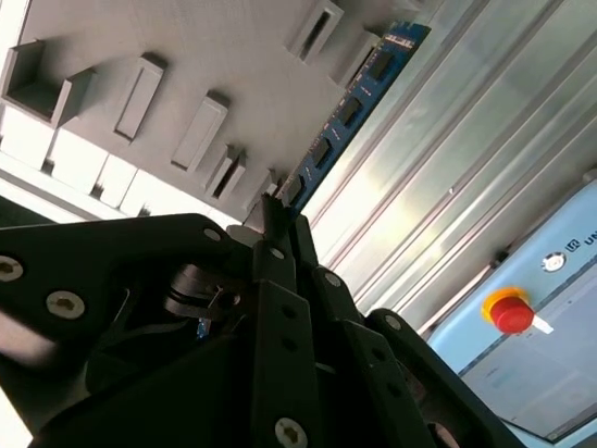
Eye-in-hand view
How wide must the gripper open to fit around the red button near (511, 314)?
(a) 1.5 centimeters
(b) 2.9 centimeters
b
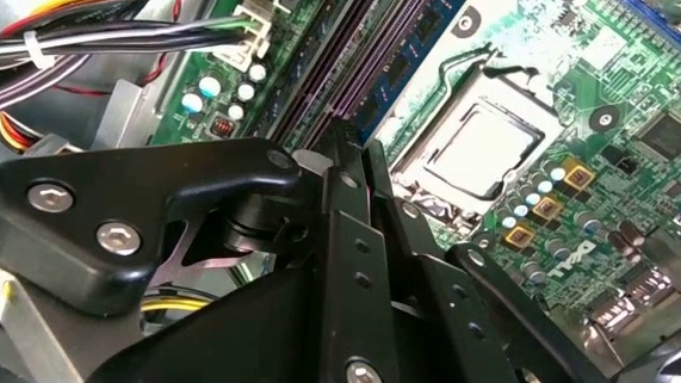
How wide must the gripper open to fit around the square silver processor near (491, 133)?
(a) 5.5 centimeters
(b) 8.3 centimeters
a
